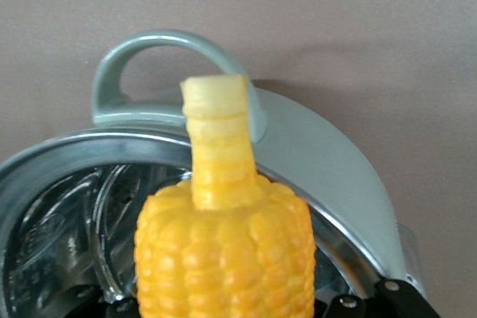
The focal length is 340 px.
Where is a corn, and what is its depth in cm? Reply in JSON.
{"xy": [225, 244], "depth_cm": 8.0}
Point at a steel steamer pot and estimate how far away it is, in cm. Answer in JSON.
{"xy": [63, 202], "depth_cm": 17.5}
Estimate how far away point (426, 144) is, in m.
0.239
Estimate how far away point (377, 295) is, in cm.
11.3
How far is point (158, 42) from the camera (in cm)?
14.1
